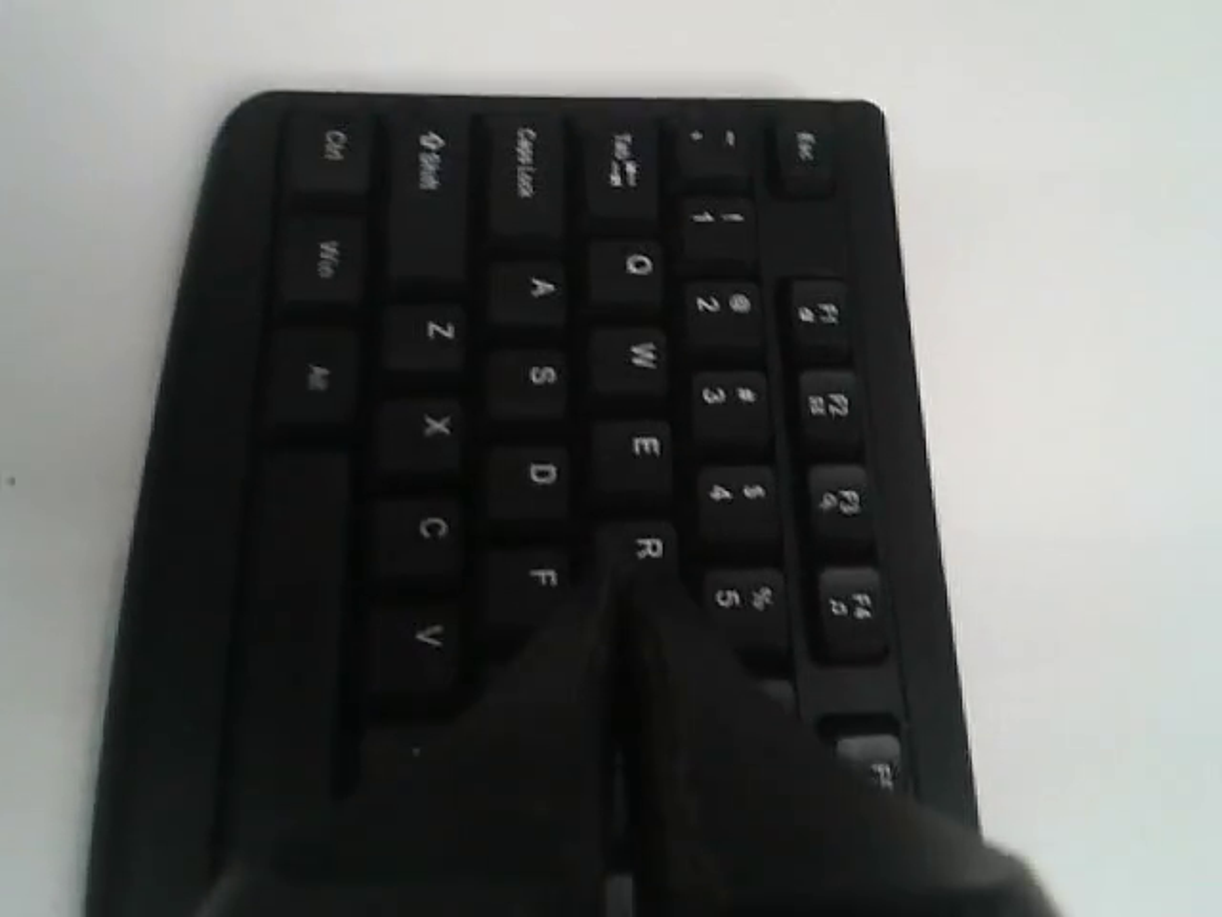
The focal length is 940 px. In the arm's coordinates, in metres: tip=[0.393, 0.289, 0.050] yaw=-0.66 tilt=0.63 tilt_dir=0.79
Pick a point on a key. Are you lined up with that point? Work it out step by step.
Key: at (524, 144)
Where the gripper would land if lowered straight down: (580, 684)
Error right in the picture ≈ -0.015 m
Error up in the picture ≈ 0.105 m
Picture right, in the arm's axes = (cos(yaw), sin(yaw)) = (cos(-0.66), sin(-0.66)) = (0.790, -0.613)
Picture up, in the arm's axes = (-sin(yaw), cos(yaw)) = (0.613, 0.790)
Move = error right · picture right + error up · picture up = -0.015 · (0.790, -0.613) + 0.105 · (0.613, 0.790) = (0.053, 0.092) m
New position = tip + move = (0.393, 0.289) + (0.053, 0.092) = (0.446, 0.381) m
Distance to move = √(0.053² + 0.092²) = 0.106 m
Lined up (within 0.02 m)? 0.106 ≥ 0.02, so no
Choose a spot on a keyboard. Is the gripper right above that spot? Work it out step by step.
Keyboard: at (499, 344)
Where the gripper would land if lowered straight down: (580, 684)
Error right in the picture ≈ -0.019 m
Error up in the picture ≈ 0.062 m
Picture right, in the arm's axes = (cos(yaw), sin(yaw)) = (cos(-0.66), sin(-0.66)) = (0.790, -0.613)
Picture up, in the arm's axes = (-sin(yaw), cos(yaw)) = (0.613, 0.790)
Move = error right · picture right + error up · picture up = -0.019 · (0.790, -0.613) + 0.062 · (0.613, 0.790) = (0.023, 0.061) m
New position = tip + move = (0.393, 0.289) + (0.023, 0.061) = (0.416, 0.350) m
Distance to move = √(0.023² + 0.061²) = 0.065 m
Lined up (within 0.02 m)? 0.065 ≥ 0.02, so no
